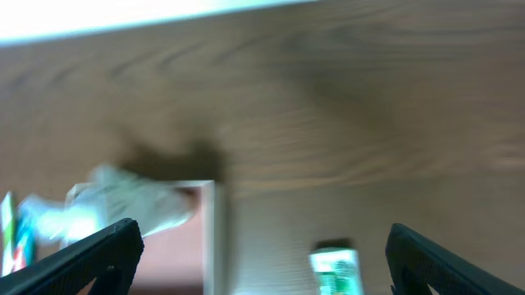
- How far the fingers are from the green packet at column 334, row 261? Reply in plain English.
- Roughly 322 mm.
